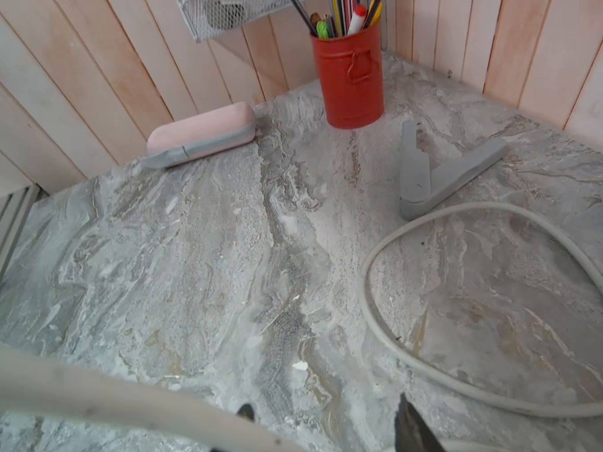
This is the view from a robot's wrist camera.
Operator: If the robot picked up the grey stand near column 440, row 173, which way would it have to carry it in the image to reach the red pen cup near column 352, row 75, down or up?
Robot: up
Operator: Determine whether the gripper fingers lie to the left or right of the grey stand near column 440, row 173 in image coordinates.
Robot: left
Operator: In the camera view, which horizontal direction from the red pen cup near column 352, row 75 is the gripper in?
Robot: left
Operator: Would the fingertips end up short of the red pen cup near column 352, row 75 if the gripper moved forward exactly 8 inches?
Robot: yes
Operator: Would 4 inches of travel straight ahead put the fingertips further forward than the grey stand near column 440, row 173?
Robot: no
